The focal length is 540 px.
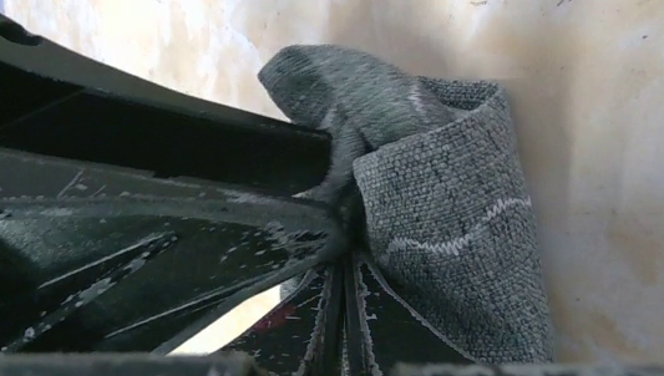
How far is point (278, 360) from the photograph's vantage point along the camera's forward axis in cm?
7.3

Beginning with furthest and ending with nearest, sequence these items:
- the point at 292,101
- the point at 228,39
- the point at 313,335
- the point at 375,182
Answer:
1. the point at 228,39
2. the point at 292,101
3. the point at 375,182
4. the point at 313,335

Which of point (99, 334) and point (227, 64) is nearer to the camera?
point (99, 334)

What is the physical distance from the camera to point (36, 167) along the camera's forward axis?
3.95 inches

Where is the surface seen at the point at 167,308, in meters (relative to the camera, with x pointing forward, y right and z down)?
(0.122, -0.036, 0.027)

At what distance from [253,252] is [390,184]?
3.3 cm

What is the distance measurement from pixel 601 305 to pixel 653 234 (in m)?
0.019

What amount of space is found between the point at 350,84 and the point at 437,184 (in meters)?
0.033

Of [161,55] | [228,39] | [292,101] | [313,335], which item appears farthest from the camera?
[161,55]

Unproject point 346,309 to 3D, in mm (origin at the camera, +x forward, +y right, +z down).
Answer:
(102, 3, 23)

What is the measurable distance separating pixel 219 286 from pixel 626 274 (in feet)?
0.273

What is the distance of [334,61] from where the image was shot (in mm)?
123

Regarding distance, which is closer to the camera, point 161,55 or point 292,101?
point 292,101

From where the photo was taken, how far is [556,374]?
33 mm

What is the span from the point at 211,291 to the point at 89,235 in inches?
1.11

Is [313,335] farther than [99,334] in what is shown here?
No

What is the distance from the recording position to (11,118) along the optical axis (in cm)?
12.4

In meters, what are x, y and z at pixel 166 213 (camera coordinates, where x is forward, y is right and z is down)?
(0.104, -0.031, 0.005)

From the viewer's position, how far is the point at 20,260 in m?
0.111

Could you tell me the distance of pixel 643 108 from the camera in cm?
9.1

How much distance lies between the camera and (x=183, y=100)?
0.424 feet

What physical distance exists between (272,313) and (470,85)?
6.2 cm

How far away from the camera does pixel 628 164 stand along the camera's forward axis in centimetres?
9.5
